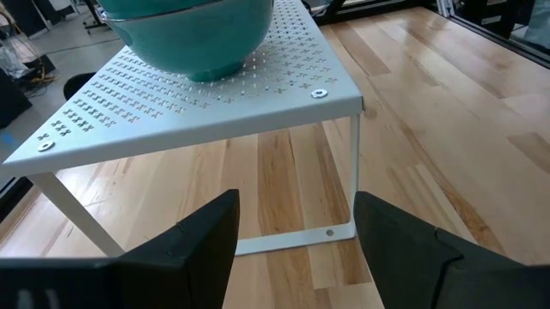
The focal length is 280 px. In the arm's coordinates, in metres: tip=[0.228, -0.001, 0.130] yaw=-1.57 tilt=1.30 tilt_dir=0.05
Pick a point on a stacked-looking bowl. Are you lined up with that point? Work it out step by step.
Stacked-looking bowl: at (193, 37)
Where the gripper would land if lowered vertically: below the picture
Gap right in the picture ~ -0.048 m
Gap up in the picture ~ 0.086 m
Picture right, in the arm's axes = (cos(yaw), sin(yaw)) = (cos(-1.57), sin(-1.57)) = (0.001, -1.000)
Picture up, in the arm's axes = (-sin(yaw), cos(yaw)) = (1.000, 0.001)
Move = gap right * picture right + gap up * picture up = -0.048 * (0.001, -1.000) + 0.086 * (1.000, 0.001) = (0.086, 0.048) m
New position = tip + move = (0.228, -0.001) + (0.086, 0.048) = (0.314, 0.047) m
Length of the move = sqrt(0.086**2 + 0.048**2) = 0.098 m
Lined up (within 0.02 m)? 0.098 >= 0.02, so no
